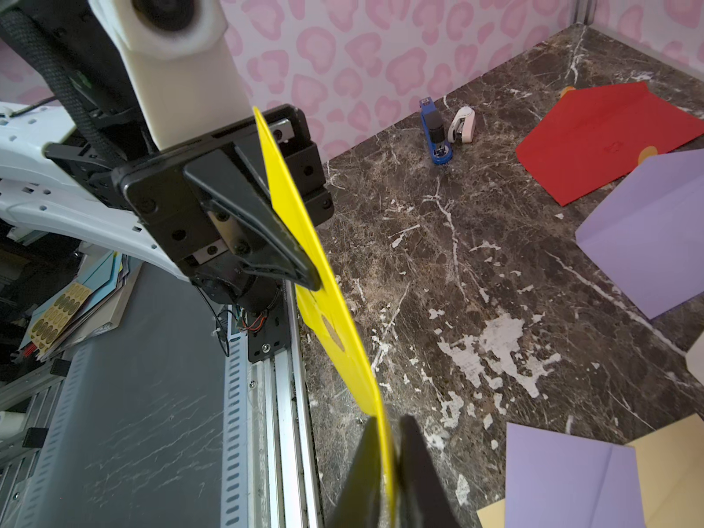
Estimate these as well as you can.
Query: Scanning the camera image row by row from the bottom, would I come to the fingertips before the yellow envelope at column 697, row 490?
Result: no
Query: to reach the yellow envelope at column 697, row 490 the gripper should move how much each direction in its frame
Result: right by 26 cm / down by 18 cm / forward by 8 cm
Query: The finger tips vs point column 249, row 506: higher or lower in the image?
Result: higher
